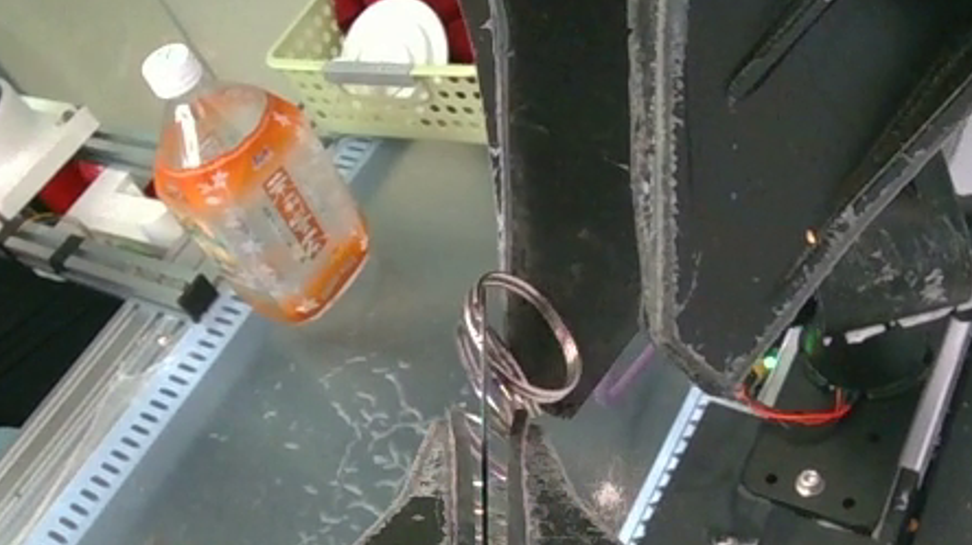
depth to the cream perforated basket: 71.1 centimeters
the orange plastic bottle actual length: 19.5 centimeters
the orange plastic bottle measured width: 9.8 centimeters
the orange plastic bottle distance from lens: 57.3 centimeters
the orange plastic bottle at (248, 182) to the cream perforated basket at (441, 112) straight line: 19.0 centimeters
